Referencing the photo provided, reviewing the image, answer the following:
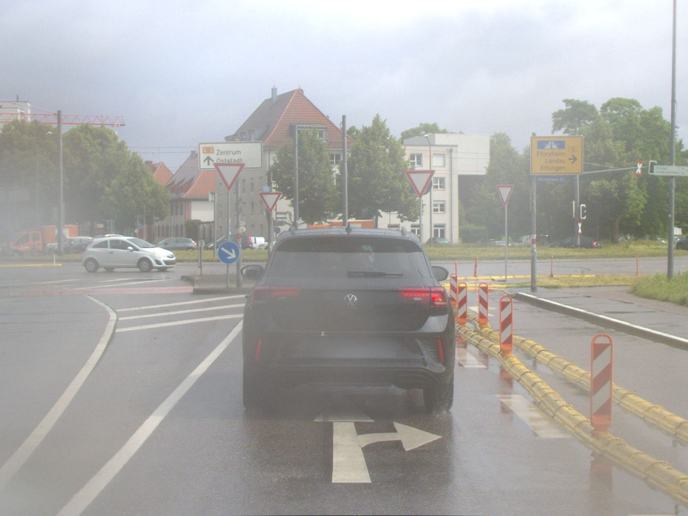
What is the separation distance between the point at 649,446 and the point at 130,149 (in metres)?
32.7

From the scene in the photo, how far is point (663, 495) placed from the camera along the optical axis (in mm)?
9001

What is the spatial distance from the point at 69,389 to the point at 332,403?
405 cm

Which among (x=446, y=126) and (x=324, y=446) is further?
(x=446, y=126)

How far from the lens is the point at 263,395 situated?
11589 mm

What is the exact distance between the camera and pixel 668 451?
33.9 ft

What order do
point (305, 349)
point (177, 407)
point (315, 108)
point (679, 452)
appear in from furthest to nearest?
point (315, 108) → point (177, 407) → point (305, 349) → point (679, 452)

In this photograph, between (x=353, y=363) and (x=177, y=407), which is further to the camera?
(x=177, y=407)

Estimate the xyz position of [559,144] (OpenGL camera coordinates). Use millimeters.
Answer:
(6164, 3221, -42071)

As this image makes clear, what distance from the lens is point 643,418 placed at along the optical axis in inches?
502

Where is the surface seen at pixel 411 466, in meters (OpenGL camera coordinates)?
(0.44, -1.36, -9.64)

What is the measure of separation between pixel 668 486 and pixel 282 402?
12.3ft

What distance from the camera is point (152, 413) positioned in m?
11.6

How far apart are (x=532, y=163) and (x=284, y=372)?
1237 inches

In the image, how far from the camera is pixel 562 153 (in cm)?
4210

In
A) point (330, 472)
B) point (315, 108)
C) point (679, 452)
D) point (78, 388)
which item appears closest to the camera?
point (330, 472)

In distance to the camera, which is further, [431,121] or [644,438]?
[431,121]

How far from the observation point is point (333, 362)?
1153 cm

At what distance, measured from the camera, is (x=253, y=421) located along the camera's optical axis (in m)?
11.6

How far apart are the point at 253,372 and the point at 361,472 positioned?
2.34m

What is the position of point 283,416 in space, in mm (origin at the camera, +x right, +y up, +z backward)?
(-481, -1244, -11671)

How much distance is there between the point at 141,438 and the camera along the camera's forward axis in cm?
1079

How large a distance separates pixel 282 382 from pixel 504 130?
3140cm
